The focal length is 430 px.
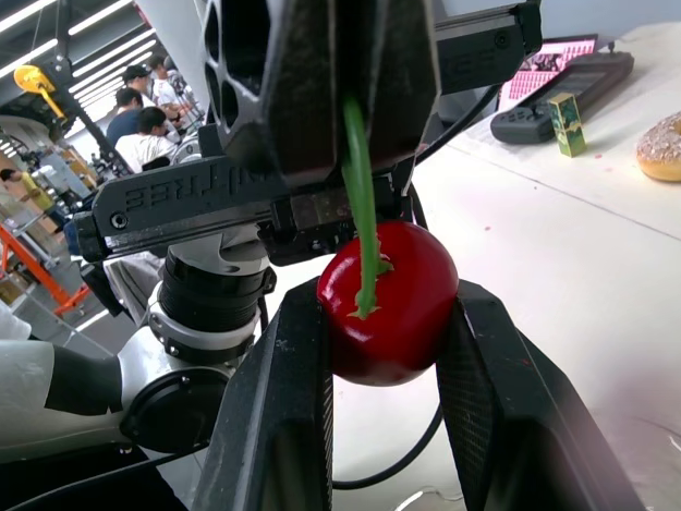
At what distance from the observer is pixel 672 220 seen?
0.351 meters

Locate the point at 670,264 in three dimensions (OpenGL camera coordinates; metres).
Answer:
(0.250, -0.007, -0.318)

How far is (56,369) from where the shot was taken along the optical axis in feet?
0.802

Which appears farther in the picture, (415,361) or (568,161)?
(568,161)

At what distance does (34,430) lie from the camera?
233 mm

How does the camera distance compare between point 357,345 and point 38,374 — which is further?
point 38,374

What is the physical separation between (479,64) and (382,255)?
0.230 feet

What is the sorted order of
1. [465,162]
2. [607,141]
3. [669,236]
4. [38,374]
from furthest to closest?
[465,162] > [607,141] > [669,236] > [38,374]

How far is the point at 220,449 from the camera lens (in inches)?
2.20

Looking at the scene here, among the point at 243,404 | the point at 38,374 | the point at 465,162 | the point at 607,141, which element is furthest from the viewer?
the point at 465,162

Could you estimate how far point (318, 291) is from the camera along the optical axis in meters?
0.079

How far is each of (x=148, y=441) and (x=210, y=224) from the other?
20.7 cm

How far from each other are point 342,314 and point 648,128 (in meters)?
0.542

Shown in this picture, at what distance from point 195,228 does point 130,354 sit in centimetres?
20.5

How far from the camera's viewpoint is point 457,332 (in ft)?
0.237

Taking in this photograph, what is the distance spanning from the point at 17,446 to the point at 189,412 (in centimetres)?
8.9

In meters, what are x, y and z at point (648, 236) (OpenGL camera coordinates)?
(0.257, 0.015, -0.350)

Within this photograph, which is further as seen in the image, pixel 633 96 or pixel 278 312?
pixel 633 96

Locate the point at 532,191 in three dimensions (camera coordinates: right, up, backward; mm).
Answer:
(220, 74, -485)

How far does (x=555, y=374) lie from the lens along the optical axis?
6.1 centimetres

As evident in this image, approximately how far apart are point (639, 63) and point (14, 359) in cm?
77.1

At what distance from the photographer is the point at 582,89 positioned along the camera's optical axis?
563 mm

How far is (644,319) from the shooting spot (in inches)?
11.53
